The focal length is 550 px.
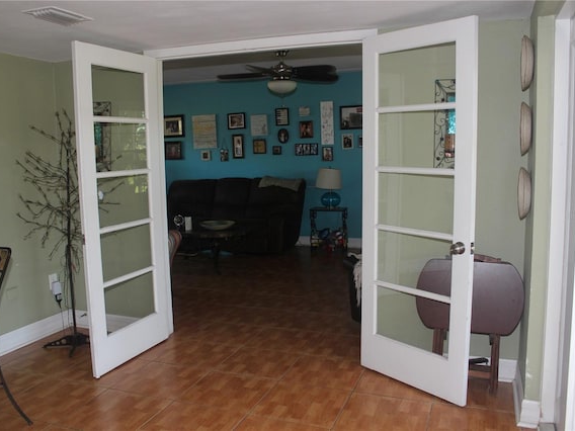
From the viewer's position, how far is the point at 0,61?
4058 mm

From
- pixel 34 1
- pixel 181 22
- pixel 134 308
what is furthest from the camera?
pixel 134 308

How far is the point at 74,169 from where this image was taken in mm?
4530

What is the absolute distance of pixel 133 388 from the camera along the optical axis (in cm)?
342

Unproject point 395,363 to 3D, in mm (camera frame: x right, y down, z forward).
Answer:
(680, 937, 3471)

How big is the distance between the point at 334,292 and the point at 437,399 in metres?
2.39

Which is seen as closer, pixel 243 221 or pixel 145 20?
pixel 145 20

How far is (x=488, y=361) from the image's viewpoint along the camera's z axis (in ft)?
11.5

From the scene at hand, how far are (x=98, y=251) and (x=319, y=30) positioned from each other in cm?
202

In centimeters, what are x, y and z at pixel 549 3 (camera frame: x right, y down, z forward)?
(119, -97, 252)

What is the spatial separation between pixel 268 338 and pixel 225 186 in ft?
13.3

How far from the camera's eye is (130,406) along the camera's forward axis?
10.4 ft

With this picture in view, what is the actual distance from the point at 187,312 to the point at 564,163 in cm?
342

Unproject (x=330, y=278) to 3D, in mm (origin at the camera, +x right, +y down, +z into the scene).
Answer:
(480, 707, 6130)

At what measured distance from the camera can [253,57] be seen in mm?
6201

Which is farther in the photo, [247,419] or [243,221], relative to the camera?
[243,221]

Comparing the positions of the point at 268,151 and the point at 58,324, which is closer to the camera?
the point at 58,324

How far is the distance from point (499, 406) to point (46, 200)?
12.1 ft

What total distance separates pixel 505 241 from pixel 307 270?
11.1 feet

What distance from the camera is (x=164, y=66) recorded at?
21.5 feet

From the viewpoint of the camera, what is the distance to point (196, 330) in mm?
4504

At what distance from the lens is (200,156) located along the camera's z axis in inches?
342

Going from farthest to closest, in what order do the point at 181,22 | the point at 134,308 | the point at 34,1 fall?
1. the point at 134,308
2. the point at 181,22
3. the point at 34,1
